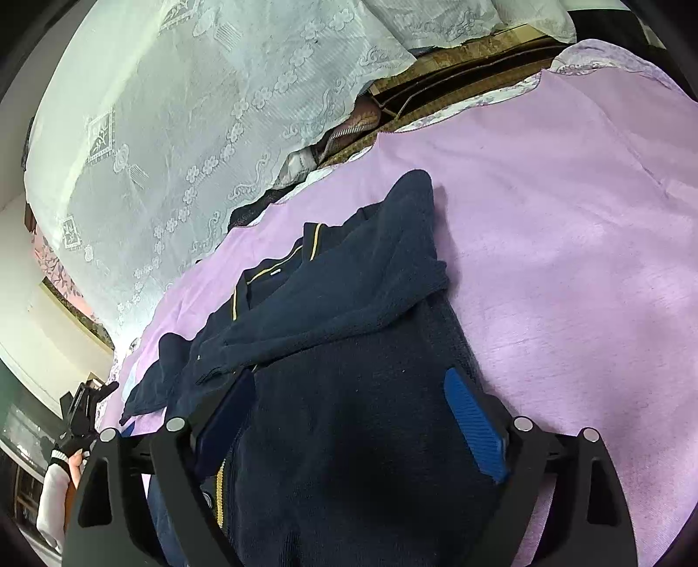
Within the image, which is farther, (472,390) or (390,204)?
(390,204)

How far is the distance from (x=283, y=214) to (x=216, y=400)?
0.344m

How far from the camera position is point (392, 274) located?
0.163m

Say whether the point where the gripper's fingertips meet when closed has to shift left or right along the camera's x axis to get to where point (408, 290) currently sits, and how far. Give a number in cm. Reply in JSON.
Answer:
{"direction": "right", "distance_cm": 3.1}

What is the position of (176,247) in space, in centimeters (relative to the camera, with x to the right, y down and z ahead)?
(-52.3, -14.7, 67.4)

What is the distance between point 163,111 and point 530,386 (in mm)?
782

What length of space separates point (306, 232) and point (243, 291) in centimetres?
11.5

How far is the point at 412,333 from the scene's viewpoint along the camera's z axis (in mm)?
136

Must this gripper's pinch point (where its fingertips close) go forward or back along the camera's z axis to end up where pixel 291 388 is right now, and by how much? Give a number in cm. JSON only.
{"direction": "forward", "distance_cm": 2.8}

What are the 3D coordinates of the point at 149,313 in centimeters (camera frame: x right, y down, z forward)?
(-75.2, 6.4, 79.8)

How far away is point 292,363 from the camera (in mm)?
172

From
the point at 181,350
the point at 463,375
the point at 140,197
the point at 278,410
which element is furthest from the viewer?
the point at 140,197

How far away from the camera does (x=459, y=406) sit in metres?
0.091

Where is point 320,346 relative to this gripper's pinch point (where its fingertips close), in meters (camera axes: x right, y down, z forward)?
(-0.020, -0.005, 0.037)

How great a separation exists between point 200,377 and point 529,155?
376mm

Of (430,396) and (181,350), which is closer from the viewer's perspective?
(430,396)

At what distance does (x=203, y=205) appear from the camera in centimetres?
59.6

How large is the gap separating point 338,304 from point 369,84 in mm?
436

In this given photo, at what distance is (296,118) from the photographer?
43.4cm

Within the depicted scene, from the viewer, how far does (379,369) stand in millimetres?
132

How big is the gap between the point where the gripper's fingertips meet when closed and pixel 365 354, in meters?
0.016

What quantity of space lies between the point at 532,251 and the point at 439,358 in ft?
0.273

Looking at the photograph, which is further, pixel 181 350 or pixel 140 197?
pixel 140 197

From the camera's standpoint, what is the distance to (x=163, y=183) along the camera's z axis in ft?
1.773

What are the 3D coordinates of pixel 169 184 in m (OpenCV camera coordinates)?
(-0.476, -0.295, 0.545)

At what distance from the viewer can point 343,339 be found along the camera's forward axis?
0.523 ft

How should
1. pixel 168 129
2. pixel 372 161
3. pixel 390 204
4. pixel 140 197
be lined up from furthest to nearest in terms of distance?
pixel 140 197 → pixel 168 129 → pixel 372 161 → pixel 390 204
